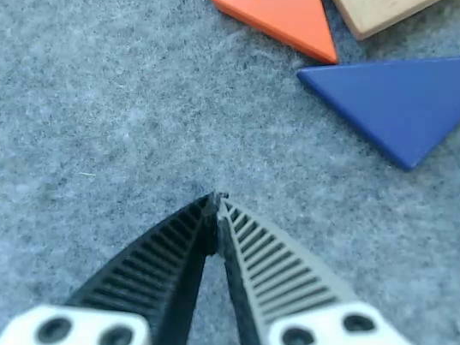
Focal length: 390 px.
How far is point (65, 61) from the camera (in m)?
0.15
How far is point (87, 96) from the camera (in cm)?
14.8
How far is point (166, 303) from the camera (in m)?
0.08
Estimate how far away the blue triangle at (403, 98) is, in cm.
12.2
